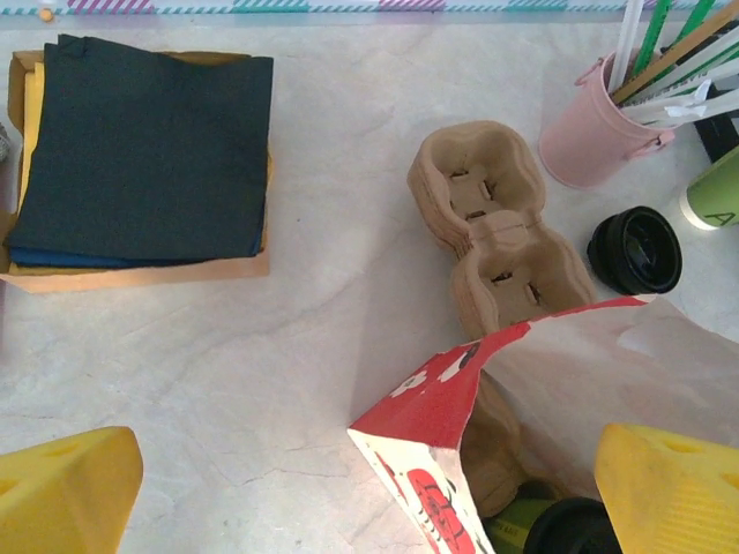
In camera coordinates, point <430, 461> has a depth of 172mm.
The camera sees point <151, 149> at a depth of 405mm.
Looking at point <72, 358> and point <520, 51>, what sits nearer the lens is point <72, 358>.
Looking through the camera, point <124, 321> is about 397mm away.
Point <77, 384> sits 376mm from the camera.
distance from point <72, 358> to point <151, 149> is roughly 194mm
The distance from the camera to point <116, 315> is 397mm.
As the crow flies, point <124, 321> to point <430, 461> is 327mm.
